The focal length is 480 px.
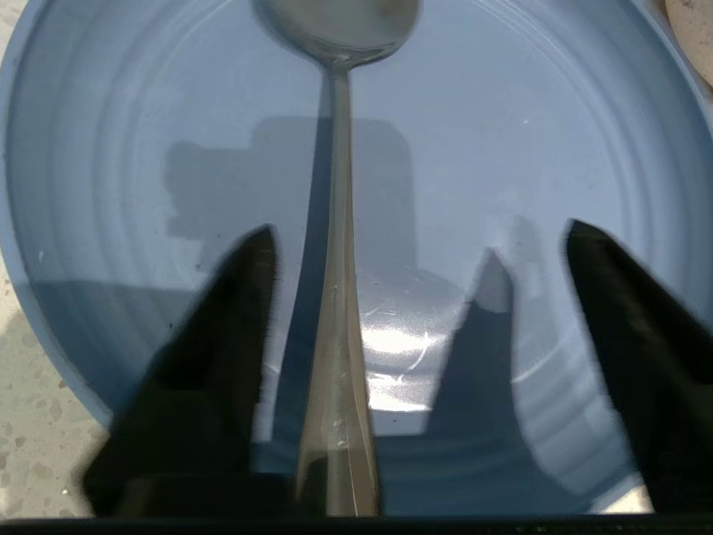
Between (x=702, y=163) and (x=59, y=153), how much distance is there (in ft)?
0.609

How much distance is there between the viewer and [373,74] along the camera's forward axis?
15.7 cm

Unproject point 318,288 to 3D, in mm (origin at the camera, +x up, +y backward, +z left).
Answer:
(-6, -135, 10)

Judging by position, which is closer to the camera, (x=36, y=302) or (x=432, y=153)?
(x=36, y=302)

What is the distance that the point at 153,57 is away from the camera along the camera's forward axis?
0.141m

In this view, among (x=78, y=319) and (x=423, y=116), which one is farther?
(x=423, y=116)

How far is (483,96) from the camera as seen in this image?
0.162m

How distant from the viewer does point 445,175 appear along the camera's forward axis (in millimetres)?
152

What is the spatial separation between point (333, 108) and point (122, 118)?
60mm

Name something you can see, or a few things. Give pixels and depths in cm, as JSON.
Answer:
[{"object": "silver spoon", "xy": [340, 222], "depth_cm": 13.9}, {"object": "light-blue plate", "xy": [569, 134], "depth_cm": 16.2}]

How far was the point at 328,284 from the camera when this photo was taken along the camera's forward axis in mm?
133

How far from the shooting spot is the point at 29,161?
0.367 feet

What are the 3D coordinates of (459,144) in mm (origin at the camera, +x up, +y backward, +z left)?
(40, -156, -33)

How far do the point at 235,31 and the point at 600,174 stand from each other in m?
0.127

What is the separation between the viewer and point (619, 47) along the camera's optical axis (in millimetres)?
163

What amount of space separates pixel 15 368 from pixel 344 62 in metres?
0.125

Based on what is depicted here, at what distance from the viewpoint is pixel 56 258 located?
4.28 inches

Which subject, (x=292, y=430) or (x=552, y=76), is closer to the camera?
(x=292, y=430)
